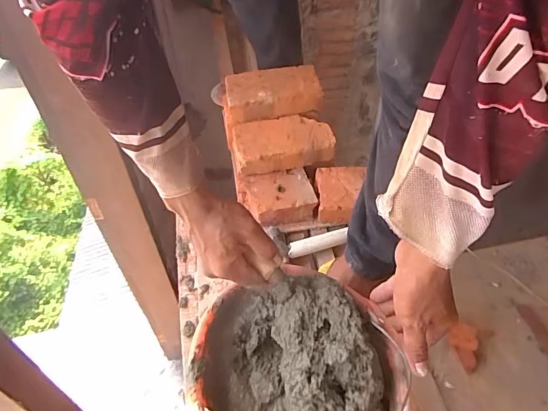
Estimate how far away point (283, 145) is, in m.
0.81
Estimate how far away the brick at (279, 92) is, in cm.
87.6
